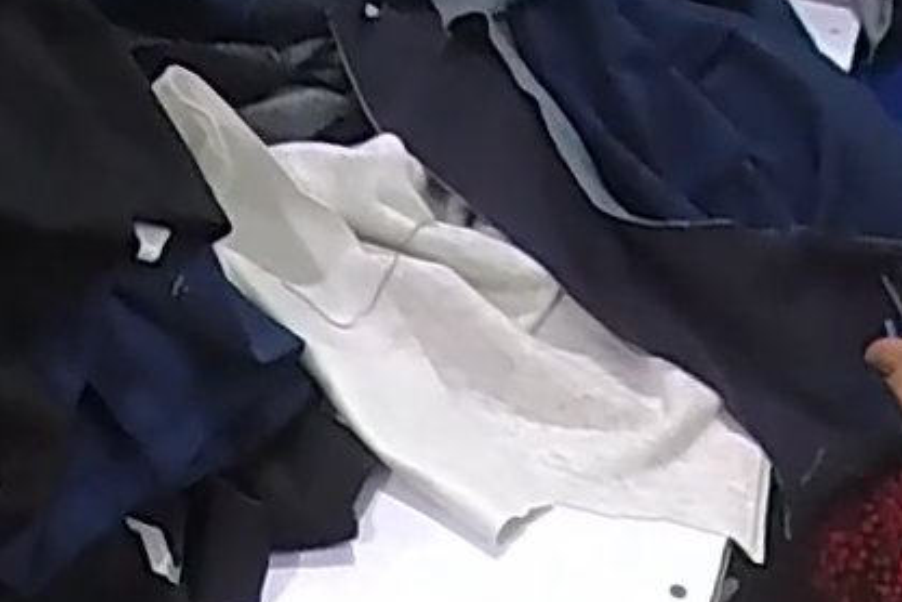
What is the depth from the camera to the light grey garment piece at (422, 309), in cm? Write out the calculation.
Opposite edges: (159, 78), (761, 557)
True size across the line of sight ~ 39.0 cm
Size in the image = sqrt((761 - 159)**2 + (557 - 78)**2) = 769 px
Focal length ~ 1280 px
Depth = focal length * true size / size in the image = 1280 * 39.0 / 769 = 64.9 cm
